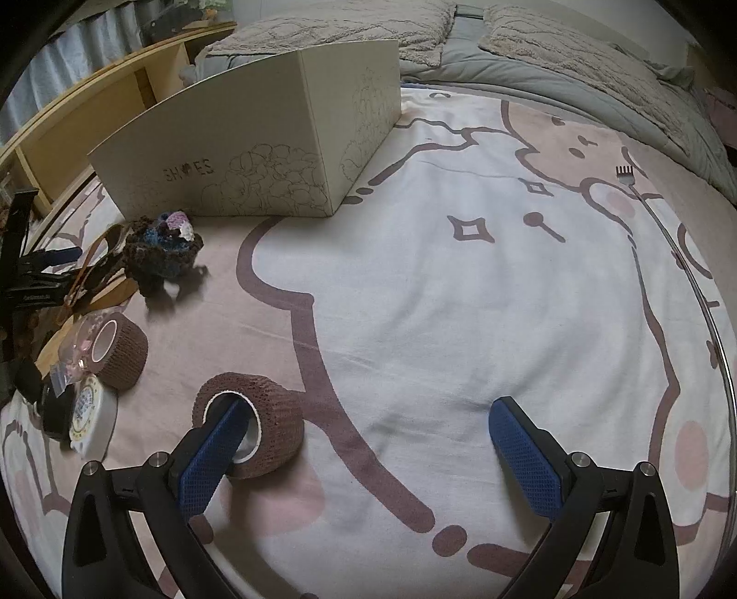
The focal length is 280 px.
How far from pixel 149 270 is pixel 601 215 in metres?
0.344

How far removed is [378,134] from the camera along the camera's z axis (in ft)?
0.796

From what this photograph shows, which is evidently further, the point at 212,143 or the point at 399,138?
the point at 399,138

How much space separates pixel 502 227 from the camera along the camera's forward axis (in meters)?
0.167

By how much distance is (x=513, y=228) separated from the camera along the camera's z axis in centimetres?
16.7

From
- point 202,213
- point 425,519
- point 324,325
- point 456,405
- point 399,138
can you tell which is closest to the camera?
point 425,519

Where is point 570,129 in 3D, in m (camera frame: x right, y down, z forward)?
(0.297, -0.280, 0.275)

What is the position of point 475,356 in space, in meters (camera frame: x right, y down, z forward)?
(0.047, 0.018, 0.120)

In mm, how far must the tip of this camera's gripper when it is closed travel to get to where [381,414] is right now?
20

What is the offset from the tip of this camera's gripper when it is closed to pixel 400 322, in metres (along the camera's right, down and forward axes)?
(0.013, -0.034, 0.003)

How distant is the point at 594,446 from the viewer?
0.088 metres

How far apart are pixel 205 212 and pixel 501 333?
0.800 feet

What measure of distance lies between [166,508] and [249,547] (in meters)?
0.058

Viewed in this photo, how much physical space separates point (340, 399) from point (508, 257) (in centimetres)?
12.3

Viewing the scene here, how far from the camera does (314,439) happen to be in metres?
0.106

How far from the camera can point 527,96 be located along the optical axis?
457 mm

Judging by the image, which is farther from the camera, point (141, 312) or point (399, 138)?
point (399, 138)

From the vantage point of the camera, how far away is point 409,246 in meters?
0.160

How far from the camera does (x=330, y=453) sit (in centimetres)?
10.2

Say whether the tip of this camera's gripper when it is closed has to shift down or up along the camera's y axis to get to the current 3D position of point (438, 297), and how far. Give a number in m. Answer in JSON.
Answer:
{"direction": "up", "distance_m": 0.046}

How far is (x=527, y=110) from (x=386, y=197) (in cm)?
31.8

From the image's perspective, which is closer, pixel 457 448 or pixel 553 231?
pixel 457 448

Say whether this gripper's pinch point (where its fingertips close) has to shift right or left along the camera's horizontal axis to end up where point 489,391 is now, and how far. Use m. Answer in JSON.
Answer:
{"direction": "right", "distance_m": 0.049}

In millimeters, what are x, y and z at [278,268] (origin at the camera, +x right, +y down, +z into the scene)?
(-54, -29, 160)

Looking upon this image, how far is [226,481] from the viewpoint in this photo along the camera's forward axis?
0.094 m

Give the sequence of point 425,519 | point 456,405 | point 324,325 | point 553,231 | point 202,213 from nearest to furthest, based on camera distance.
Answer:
point 425,519
point 456,405
point 324,325
point 553,231
point 202,213

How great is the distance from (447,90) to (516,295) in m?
0.602
